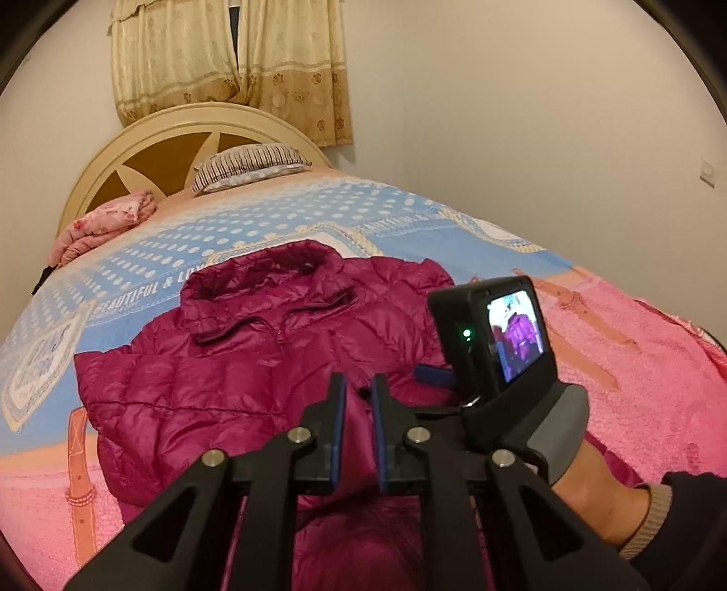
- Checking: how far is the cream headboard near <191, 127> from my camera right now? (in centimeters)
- The camera is 108.0 cm from the cream headboard near <191, 127>.
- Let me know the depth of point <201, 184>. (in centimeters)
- The depth is 108.1 cm.
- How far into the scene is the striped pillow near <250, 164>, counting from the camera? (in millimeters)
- The camera is 1161 mm from the striped pillow near <250, 164>.
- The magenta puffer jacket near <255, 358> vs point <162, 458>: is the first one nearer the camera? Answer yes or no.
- no
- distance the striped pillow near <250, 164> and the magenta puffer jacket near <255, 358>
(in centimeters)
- That's roughly 124.3 cm.
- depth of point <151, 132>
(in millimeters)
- 968 mm or so.
